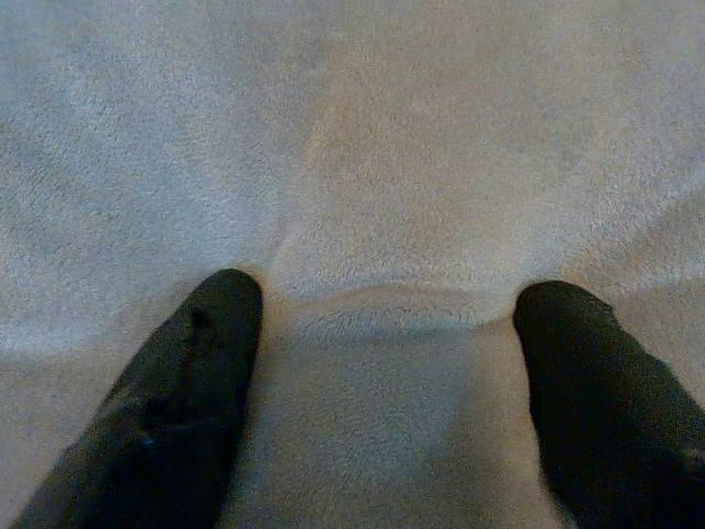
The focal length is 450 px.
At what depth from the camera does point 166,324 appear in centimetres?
7.5

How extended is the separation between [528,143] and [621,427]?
53mm

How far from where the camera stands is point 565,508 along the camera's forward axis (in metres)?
0.072

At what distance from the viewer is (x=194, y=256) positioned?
0.098 metres

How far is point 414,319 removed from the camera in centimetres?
8.7

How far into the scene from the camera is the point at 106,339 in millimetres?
91

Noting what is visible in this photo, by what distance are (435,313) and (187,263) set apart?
5.4 centimetres

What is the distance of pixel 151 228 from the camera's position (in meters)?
0.098

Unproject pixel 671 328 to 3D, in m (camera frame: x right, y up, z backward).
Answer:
(0.066, -0.014, -0.091)

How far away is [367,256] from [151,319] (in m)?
0.046

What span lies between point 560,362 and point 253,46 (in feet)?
0.272

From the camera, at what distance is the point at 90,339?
0.092m

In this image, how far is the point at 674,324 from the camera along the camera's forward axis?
0.092 meters

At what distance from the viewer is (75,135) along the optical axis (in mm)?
91

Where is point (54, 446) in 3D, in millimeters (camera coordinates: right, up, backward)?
(-57, -36, -85)

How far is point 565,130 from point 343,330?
0.058m

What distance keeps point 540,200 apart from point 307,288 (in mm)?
50

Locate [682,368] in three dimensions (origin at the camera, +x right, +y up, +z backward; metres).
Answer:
(0.065, -0.022, -0.088)
